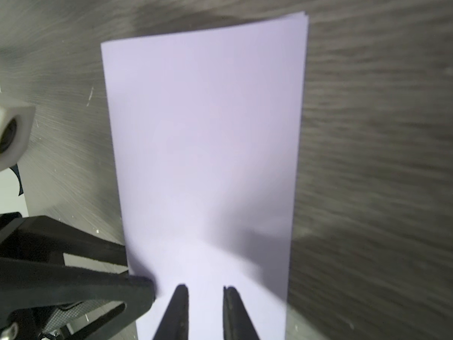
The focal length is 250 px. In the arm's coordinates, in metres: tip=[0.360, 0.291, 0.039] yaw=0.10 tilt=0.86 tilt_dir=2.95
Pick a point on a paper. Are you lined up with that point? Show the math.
Paper: at (205, 92)
Going straight down, the gripper lands at: (234, 275)
Gap right in the picture ≈ -0.014 m
Gap up in the picture ≈ 0.070 m
Picture right, in the arm's axes = (cos(yaw), sin(yaw)) = (cos(0.10), sin(0.10)) = (0.995, 0.100)
Picture up, in the arm's axes = (-sin(yaw), cos(yaw)) = (-0.100, 0.995)
Move = gap right × picture right + gap up × picture up = -0.014 × (0.995, 0.100) + 0.070 × (-0.100, 0.995) = (-0.021, 0.068) m
Target = tip + move = (0.360, 0.291) + (-0.021, 0.068) = (0.339, 0.359) m
Length of the move = √((-0.021)² + 0.068²) = 0.071 m
Lined up (within 0.02 m)? 0.071 ≥ 0.02, so no
